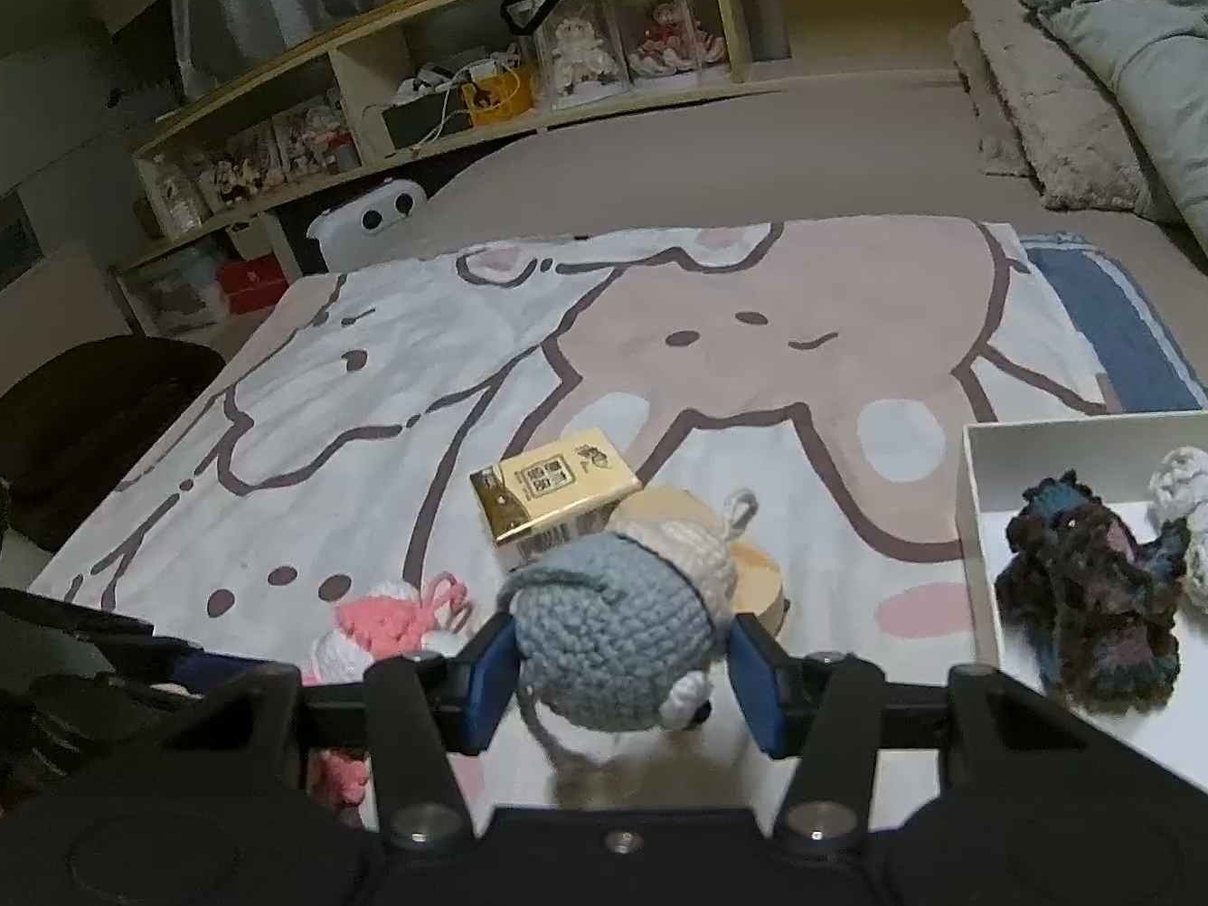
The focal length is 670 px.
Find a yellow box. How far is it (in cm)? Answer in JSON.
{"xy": [542, 497], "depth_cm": 31.7}
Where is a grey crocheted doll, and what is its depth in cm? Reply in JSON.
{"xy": [622, 616], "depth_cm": 12.5}
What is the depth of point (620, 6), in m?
0.956
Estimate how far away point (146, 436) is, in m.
0.950
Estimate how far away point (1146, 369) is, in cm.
31.5
